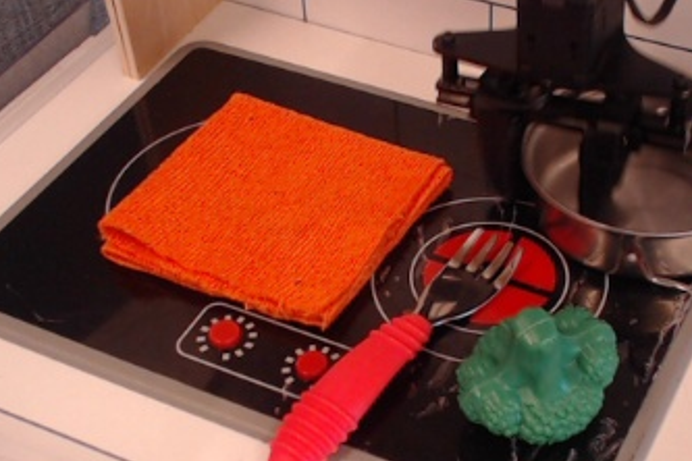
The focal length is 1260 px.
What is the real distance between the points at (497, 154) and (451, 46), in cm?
4.7
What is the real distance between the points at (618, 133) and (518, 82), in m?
0.051
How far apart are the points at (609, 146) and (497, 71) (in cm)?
5.4
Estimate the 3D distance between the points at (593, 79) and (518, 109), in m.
0.038
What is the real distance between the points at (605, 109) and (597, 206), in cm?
4.3
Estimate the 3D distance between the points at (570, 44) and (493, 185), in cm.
8.0
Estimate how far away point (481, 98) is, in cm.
48.7
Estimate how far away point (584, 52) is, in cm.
45.6
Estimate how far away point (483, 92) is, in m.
0.489
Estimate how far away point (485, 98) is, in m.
0.487
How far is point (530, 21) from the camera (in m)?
0.455
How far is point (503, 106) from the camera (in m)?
0.487
